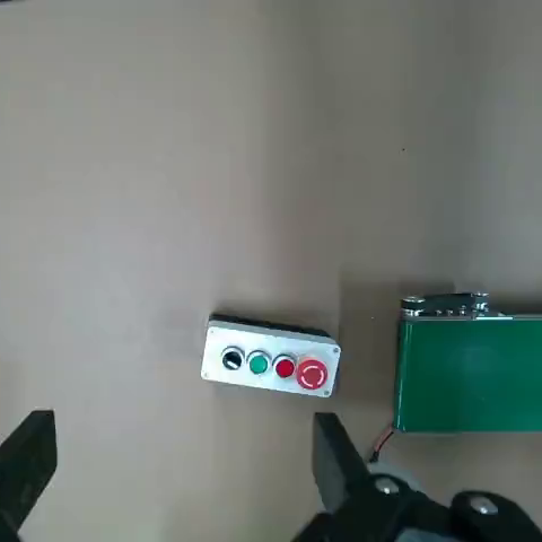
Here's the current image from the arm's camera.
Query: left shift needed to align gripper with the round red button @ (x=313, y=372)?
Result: no
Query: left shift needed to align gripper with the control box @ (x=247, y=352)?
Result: no
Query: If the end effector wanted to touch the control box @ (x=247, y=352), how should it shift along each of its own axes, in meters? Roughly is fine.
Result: 0.05 meters to the right / 0.09 meters down / 0.39 meters forward.
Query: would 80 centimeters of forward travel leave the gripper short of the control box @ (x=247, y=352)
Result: no
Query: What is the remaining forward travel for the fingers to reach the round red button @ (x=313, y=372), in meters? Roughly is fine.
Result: 0.37 meters.
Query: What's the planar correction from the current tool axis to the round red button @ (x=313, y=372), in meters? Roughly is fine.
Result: 0.13 meters to the right / 0.11 meters down.
